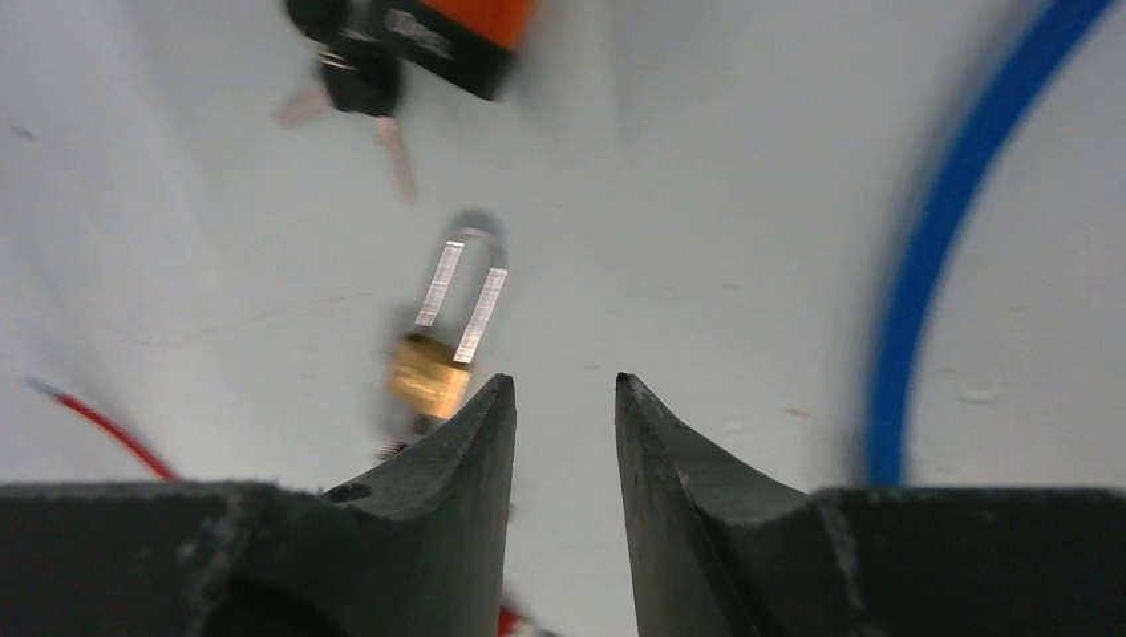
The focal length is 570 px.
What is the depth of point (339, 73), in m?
0.187
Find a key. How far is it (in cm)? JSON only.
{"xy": [357, 86], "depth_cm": 18.8}
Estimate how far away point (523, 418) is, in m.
0.234
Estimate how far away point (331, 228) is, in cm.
22.5
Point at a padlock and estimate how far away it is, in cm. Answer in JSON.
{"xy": [432, 368], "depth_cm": 22.4}
